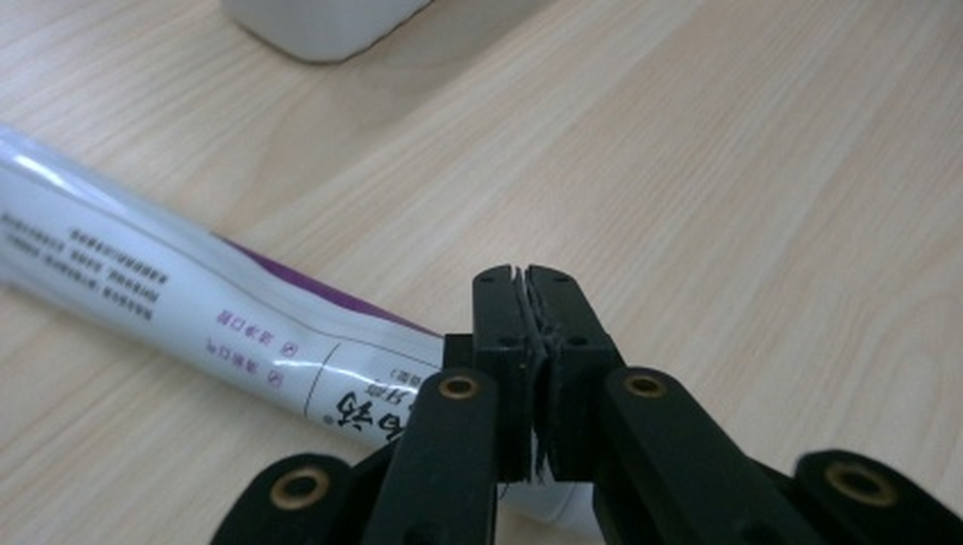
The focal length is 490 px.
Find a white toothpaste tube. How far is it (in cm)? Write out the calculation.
Position in the image: (112, 257)
Opposite edges: (168, 352), (223, 240)
Span in the image = √((223 - 168)² + (352 - 240)²) = 125 px
Physical span ≈ 3.2 cm
Distance from the camera = focal length × physical span / span in the image = 490 × 3.2 / 125 = 12.5 cm
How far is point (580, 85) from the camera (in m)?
0.18
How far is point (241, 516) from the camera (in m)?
0.05
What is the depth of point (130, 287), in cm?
12.3
